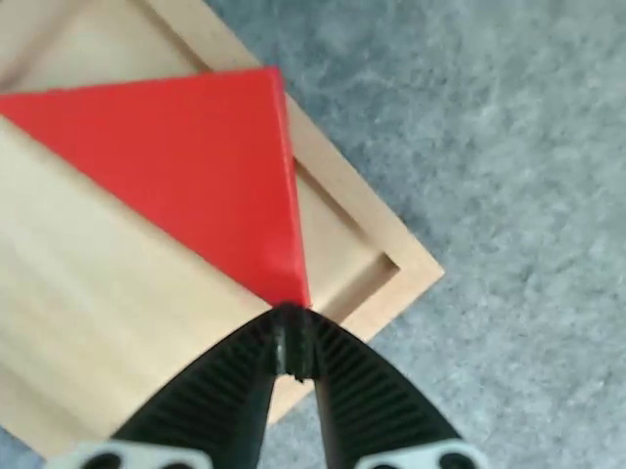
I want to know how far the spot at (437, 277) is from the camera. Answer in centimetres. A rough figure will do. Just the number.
12

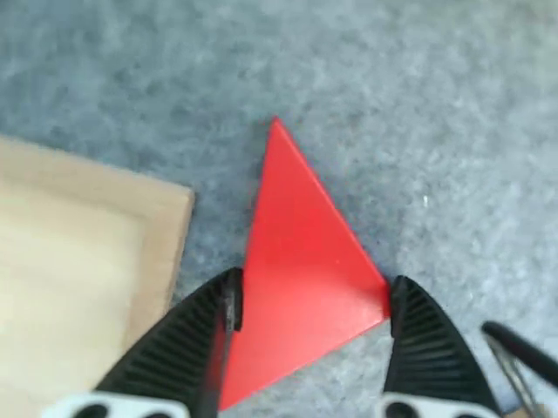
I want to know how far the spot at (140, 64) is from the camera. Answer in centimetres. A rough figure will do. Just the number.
11

